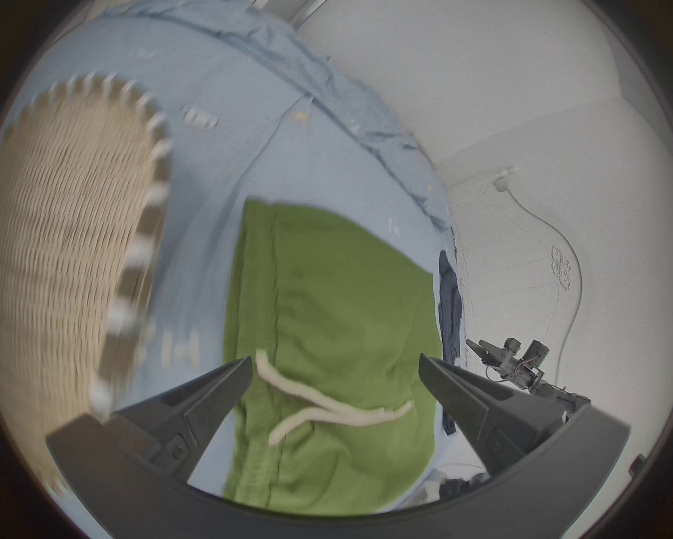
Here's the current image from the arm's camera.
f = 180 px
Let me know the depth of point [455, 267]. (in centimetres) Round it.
84 centimetres

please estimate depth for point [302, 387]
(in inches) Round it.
5 inches

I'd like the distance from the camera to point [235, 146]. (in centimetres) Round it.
17 centimetres

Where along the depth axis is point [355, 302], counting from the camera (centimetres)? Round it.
21 centimetres

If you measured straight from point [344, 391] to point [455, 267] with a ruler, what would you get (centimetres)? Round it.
92 centimetres

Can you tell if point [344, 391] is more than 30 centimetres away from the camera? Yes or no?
no

